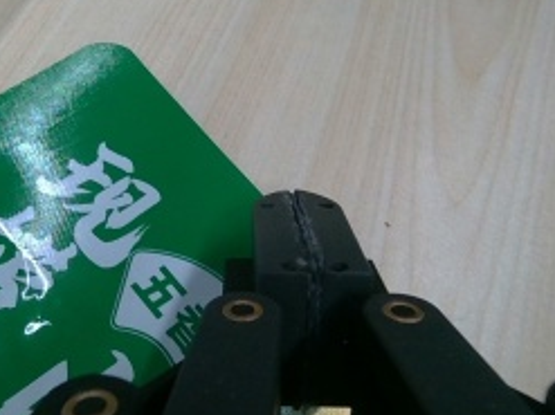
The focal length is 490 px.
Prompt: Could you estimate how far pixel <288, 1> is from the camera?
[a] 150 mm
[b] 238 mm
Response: [a] 150 mm

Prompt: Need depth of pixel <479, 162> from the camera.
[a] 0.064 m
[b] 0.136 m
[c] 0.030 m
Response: [b] 0.136 m

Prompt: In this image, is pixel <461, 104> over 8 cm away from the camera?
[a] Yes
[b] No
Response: [a] Yes

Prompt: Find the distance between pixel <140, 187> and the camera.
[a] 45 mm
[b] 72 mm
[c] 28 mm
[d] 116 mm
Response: [d] 116 mm

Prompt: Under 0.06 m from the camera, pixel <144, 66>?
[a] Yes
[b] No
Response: [b] No

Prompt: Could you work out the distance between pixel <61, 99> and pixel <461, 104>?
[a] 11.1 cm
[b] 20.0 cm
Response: [a] 11.1 cm

